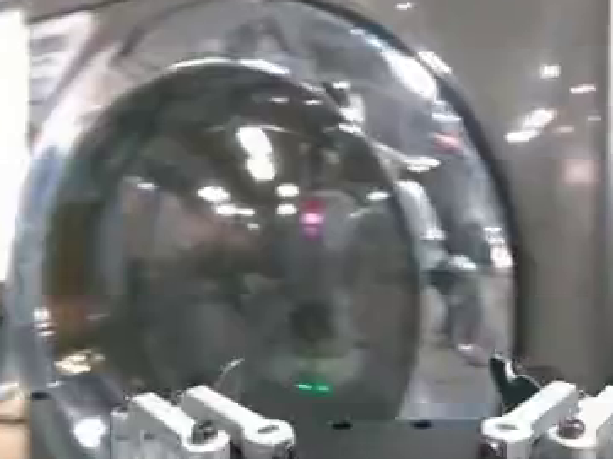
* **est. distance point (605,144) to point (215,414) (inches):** 15
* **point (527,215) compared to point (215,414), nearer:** point (215,414)
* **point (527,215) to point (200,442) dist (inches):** 14
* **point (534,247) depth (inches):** 17
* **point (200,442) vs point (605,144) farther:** point (605,144)
